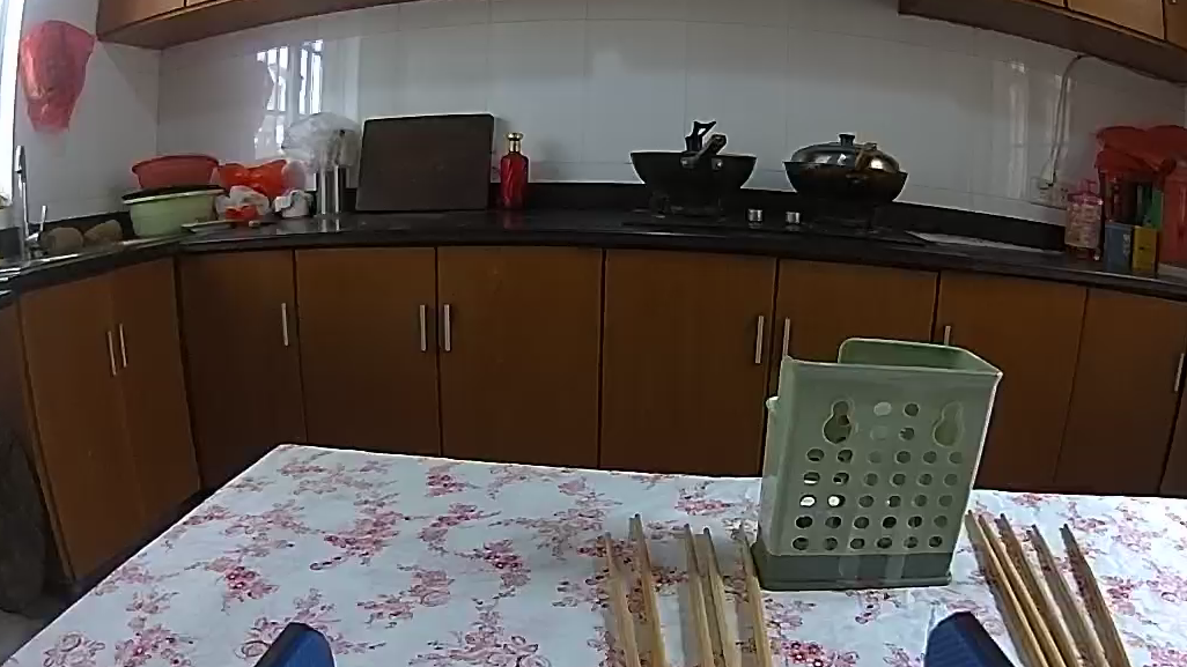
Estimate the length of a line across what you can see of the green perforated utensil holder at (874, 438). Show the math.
Real size ~ 15.0 cm
Edges: (868, 586), (887, 341)
Size in pixels = sqrt((887 - 868)**2 + (586 - 341)**2) = 246 px
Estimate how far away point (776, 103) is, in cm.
186.3
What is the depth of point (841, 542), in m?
0.402
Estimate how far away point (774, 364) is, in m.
1.536
